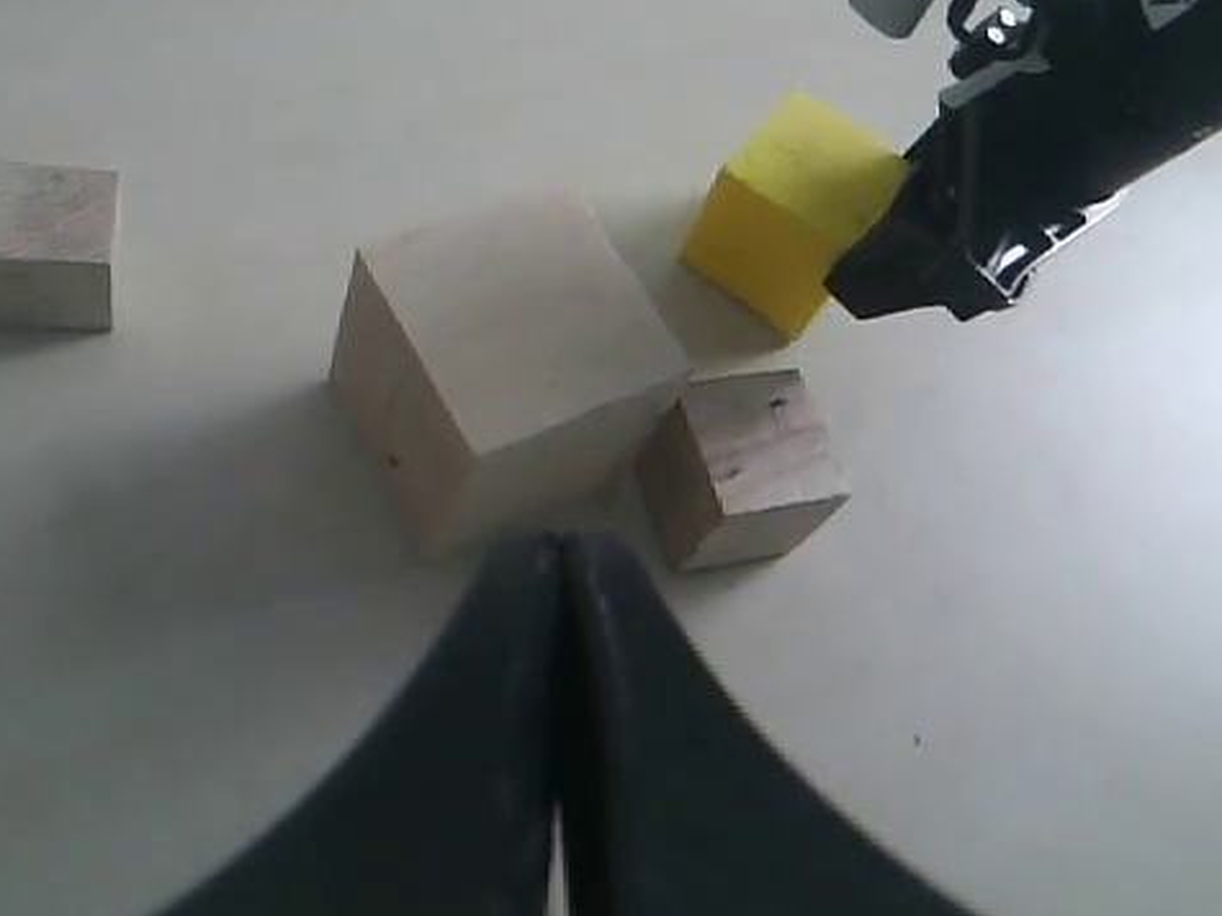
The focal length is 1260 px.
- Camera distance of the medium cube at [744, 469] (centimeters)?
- Roughly 41.3 cm
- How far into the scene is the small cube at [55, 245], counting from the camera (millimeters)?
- Roughly 404 mm
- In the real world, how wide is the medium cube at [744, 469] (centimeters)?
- Roughly 6.8 cm
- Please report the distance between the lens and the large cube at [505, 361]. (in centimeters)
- Roughly 37.5 cm
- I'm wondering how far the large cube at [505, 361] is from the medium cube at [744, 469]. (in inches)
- Roughly 3.7 in
